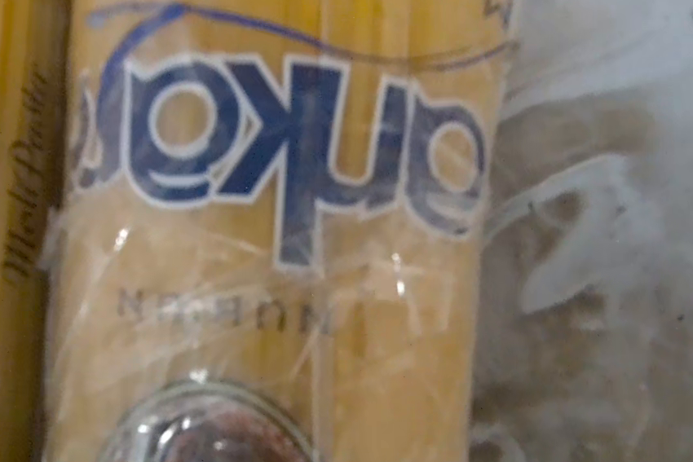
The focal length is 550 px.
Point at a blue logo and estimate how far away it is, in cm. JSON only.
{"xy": [267, 139], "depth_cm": 6.6}
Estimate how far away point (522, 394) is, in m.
0.094
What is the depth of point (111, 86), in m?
0.069
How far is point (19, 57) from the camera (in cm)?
7.6
